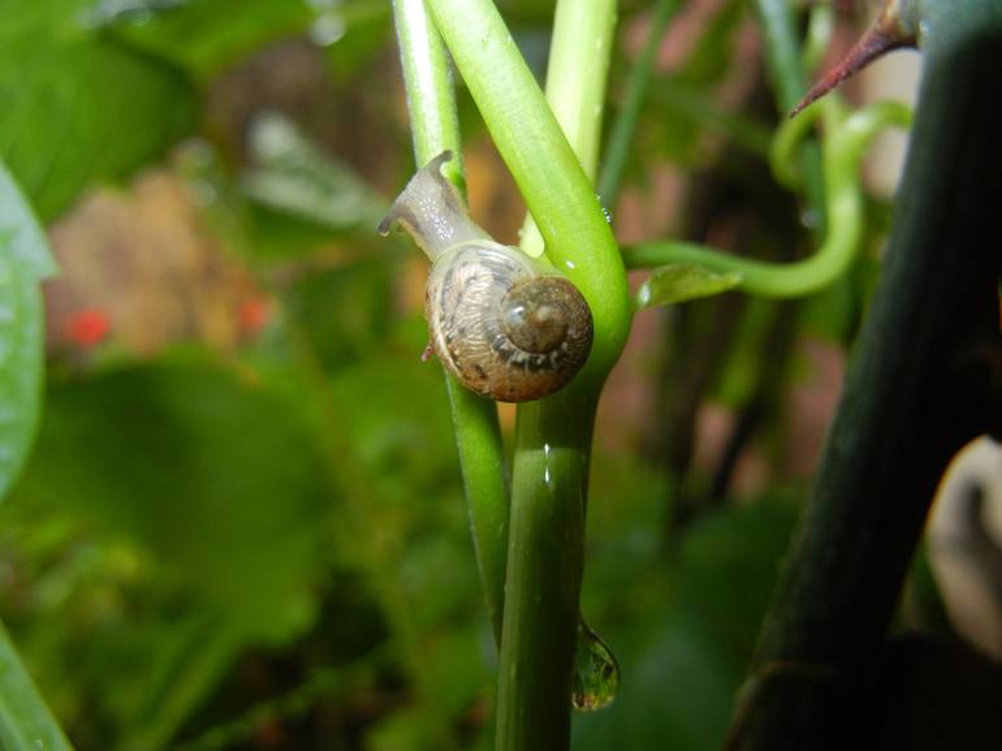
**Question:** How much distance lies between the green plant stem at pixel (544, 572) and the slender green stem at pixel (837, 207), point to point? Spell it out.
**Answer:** six centimetres

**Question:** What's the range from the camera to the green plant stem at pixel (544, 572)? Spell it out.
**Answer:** nine centimetres

